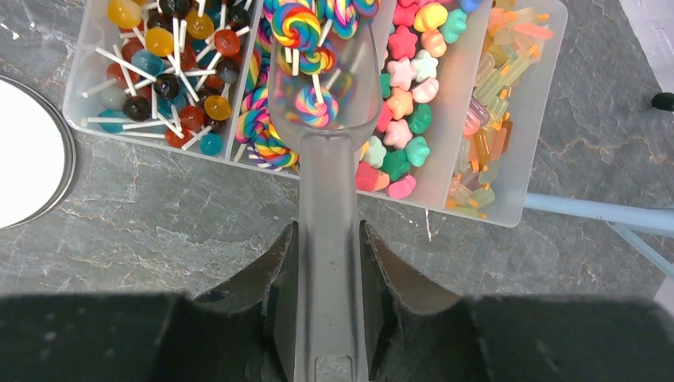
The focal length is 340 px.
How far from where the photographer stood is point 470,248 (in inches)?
12.54

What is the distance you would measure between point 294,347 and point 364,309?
0.082 feet

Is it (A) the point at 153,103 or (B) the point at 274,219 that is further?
(B) the point at 274,219

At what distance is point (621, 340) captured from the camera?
32 millimetres

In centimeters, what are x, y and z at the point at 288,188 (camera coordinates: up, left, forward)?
(0.3, 3.4, 24.7)

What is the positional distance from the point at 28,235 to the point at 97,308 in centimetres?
22.0

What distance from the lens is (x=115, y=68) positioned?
0.580ft

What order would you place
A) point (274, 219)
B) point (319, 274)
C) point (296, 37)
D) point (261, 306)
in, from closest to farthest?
point (261, 306) → point (319, 274) → point (296, 37) → point (274, 219)

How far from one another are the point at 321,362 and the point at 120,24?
0.599ft

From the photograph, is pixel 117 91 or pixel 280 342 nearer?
pixel 280 342

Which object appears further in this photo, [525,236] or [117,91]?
[525,236]

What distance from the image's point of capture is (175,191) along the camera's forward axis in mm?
219

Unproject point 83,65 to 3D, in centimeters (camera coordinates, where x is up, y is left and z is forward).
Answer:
(5.7, 11.3, 15.4)

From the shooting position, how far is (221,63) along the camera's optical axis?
19.5 cm

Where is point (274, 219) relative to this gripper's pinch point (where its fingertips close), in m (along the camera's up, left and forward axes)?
(-0.003, 0.042, 0.096)

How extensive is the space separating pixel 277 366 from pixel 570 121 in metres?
0.394

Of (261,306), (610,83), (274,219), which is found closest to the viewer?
(261,306)

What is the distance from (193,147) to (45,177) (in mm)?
77

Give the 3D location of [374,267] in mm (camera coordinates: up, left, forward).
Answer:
(-21, -11, 97)

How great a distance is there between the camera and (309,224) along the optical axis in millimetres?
135

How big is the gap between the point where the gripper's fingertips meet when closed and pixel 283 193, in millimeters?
104

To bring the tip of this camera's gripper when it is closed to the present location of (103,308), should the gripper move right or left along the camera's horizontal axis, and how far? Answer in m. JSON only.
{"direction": "left", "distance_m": 0.021}

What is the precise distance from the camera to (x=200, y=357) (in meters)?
0.040

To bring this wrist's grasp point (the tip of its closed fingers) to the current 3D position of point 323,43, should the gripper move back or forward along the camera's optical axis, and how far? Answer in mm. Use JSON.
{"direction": "forward", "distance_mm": 20}

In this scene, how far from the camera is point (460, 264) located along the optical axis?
31.6cm

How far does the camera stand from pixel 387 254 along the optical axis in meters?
0.108

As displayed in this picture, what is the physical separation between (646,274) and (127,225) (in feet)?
1.899
